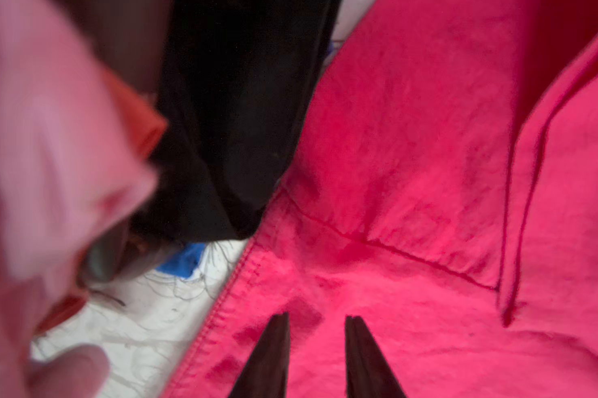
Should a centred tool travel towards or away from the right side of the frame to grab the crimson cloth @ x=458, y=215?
towards
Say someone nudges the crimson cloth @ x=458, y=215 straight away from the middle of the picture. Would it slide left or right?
right
